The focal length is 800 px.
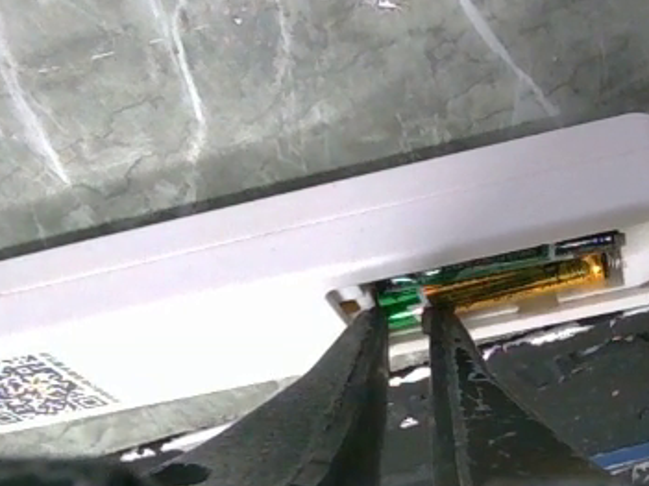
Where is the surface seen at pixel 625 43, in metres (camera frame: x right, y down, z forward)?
(0.049, -0.033, 0.125)

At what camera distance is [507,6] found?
122mm

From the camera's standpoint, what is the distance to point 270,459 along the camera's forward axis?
8.1 cm

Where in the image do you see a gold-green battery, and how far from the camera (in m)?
(502, 278), 0.138 m

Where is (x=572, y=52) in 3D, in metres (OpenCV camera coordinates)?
(0.041, -0.031, 0.127)

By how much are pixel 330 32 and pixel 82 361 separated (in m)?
0.077

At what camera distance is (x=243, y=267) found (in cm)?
14.0

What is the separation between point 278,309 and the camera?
5.59 inches

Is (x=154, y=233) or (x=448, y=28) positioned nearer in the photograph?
(x=448, y=28)

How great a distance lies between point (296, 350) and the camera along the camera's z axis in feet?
0.505

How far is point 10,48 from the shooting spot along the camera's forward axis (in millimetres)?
135

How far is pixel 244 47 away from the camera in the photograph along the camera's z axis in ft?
0.430

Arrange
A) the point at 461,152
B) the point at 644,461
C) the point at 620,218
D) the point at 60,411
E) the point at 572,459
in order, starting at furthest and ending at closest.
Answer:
the point at 644,461 > the point at 60,411 > the point at 461,152 > the point at 620,218 > the point at 572,459

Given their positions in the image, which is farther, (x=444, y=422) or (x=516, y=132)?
(x=516, y=132)

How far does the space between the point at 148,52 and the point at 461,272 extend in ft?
0.207

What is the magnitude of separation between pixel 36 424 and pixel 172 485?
0.116m

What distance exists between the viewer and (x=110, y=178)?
15.4 cm
